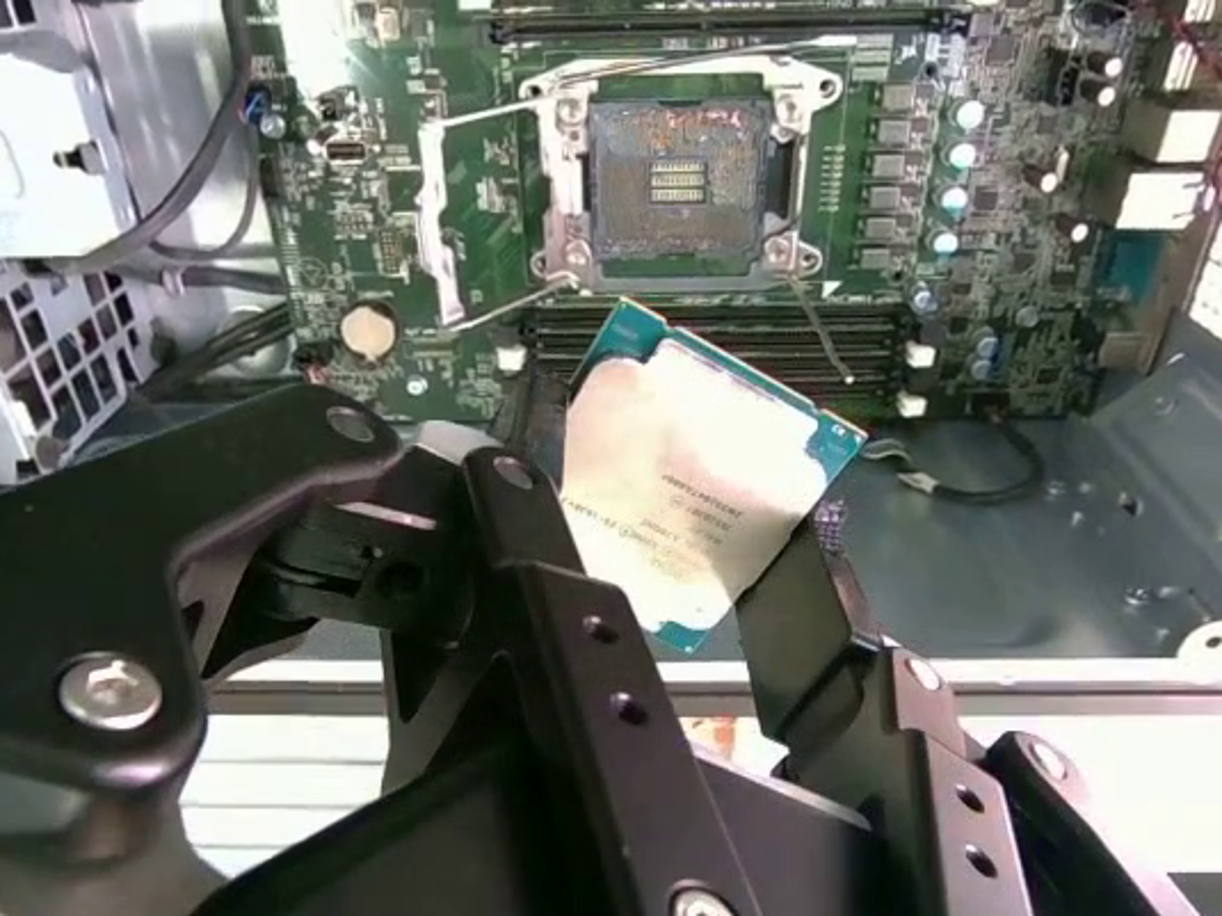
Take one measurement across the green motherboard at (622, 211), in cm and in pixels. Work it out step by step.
Actual span ≈ 29.1 cm
Endpoints: (272, 211), (1161, 211)
Span in pixels = 1161 − 272 = 889 px
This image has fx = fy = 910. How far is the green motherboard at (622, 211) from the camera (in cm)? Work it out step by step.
Depth = focal length × actual span / span in pixels = 910 × 29.1 / 889 = 29.8 cm
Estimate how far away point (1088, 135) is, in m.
0.291
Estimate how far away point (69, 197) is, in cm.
23.3
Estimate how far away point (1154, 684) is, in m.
0.229
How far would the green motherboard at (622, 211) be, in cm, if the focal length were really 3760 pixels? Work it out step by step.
Depth = focal length × actual span / span in pixels = 3760 × 29.1 / 889 = 123.1 cm
